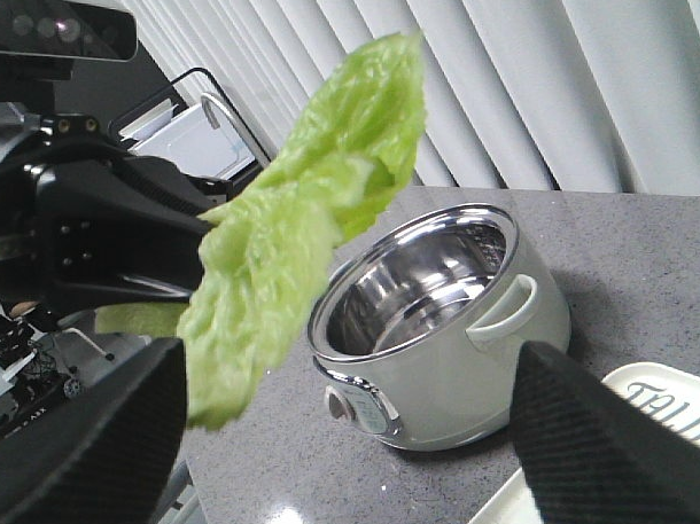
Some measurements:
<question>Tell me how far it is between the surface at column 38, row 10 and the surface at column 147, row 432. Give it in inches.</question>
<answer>7.5</answer>
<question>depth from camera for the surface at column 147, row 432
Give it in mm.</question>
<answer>97</answer>
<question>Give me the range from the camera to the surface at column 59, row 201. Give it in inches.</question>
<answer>7.8</answer>
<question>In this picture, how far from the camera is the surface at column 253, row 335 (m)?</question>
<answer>0.137</answer>
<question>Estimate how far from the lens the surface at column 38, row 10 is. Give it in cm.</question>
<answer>21.5</answer>
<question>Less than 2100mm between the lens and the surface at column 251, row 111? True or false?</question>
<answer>true</answer>
